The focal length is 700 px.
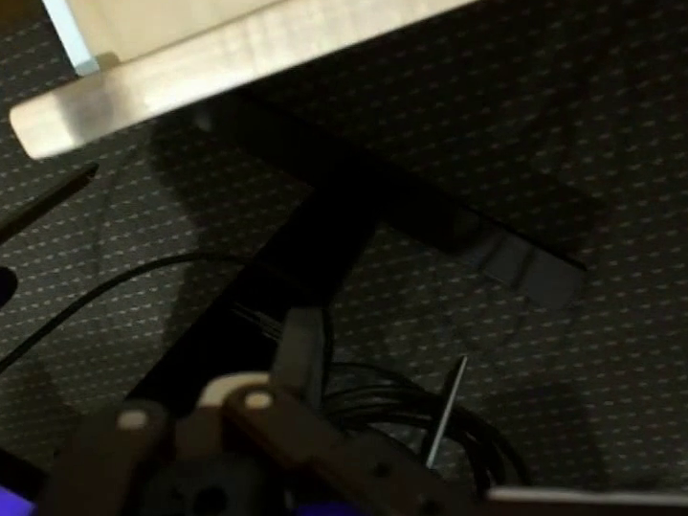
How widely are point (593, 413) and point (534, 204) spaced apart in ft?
1.16

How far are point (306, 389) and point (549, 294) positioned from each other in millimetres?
877

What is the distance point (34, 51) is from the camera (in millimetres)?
1056

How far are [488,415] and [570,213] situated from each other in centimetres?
36.6

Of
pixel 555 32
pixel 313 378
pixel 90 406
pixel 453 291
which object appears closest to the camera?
pixel 313 378

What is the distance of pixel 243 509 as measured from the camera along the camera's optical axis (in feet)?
0.38

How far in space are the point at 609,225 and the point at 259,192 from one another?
1.651 ft

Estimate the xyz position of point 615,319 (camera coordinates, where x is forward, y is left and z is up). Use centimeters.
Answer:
(99.5, -39.4, -8.9)

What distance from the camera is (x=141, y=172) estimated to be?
1.10 m

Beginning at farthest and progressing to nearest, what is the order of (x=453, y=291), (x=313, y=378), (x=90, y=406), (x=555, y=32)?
(x=90, y=406)
(x=453, y=291)
(x=555, y=32)
(x=313, y=378)

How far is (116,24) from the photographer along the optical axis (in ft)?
0.79

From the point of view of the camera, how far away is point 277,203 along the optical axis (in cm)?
105.3

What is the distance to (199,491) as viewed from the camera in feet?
0.37

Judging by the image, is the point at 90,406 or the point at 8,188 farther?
the point at 90,406

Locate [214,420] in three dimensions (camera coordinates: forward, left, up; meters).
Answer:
(0.116, 0.021, -0.027)

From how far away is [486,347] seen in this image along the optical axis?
1071mm

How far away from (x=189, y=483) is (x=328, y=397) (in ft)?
1.12

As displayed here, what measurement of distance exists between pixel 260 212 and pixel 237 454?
0.96 m

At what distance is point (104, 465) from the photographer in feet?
0.32

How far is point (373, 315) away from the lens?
1.11 metres

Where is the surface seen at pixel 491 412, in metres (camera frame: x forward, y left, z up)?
(1.116, -0.238, -0.248)

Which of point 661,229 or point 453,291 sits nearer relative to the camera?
point 661,229

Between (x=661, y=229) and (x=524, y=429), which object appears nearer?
(x=661, y=229)
